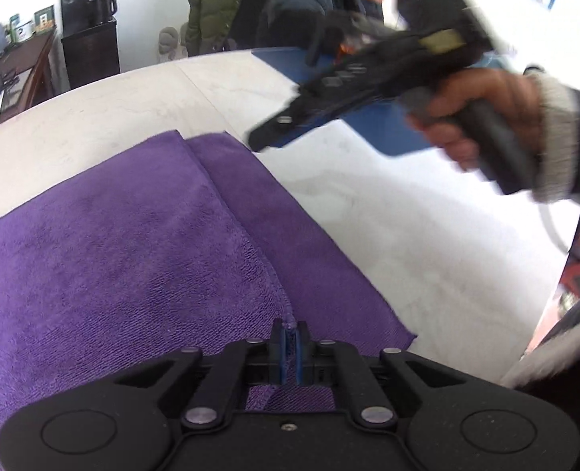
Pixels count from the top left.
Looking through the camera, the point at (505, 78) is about 14.0 centimeters away.
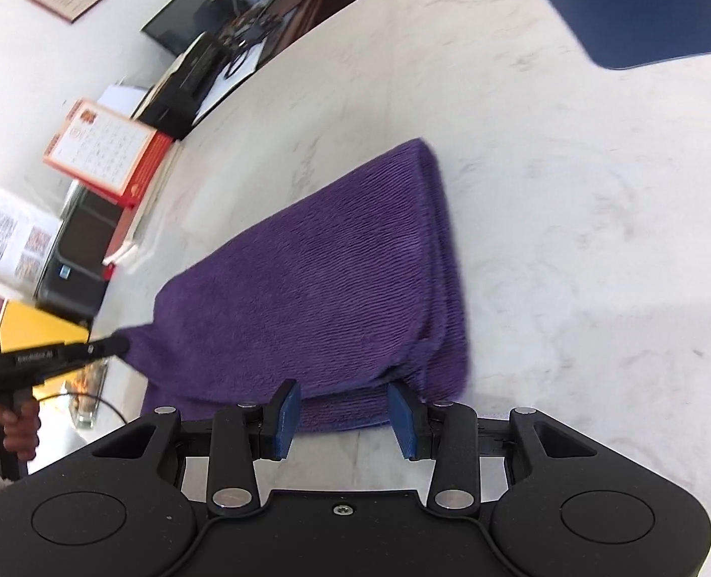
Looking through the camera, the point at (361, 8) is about 42.3 centimeters away.
